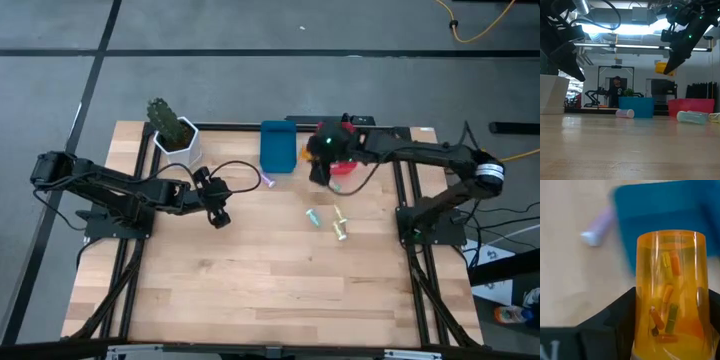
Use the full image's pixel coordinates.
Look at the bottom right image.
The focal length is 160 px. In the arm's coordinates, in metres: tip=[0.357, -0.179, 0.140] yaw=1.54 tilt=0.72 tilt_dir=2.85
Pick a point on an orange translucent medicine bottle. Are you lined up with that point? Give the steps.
Orange translucent medicine bottle: pixel (671, 275)
Where the gripper would land, going straight down: (666, 296)
Offset right in the image ≈ -0.008 m (as if seen from straight overhead; perspective puts the point's pixel right of the landing spot)
Offset up in the image ≈ 0.005 m
Image right, in the arm's axes = (cos(yaw), sin(yaw)) = (cos(1.54), sin(1.54)) = (0.031, 1.000)
Image up, in the arm's axes = (-sin(yaw), cos(yaw)) = (-1.000, 0.031)
Move = offset right * image right + offset up * image up = -0.008 * (0.031, 1.000) + 0.005 * (-1.000, 0.031) = (-0.005, -0.008) m
New position = tip + move = (0.357, -0.179) + (-0.005, -0.008) = (0.352, -0.187) m
Length of the move = sqrt((-0.005)^2 + (-0.008)^2) = 0.009 m
Lined up (within 0.02 m)? 0.009 < 0.02, so yes
